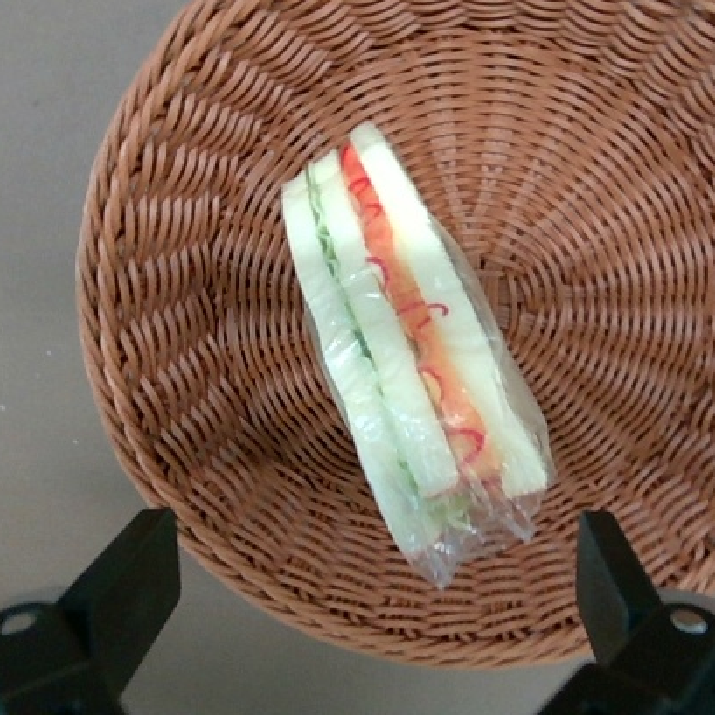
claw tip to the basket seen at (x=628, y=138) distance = 0.18 m
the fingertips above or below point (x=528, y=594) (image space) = above
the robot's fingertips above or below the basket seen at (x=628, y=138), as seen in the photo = below
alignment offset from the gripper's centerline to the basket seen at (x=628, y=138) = right by 0.09 m and up by 0.10 m
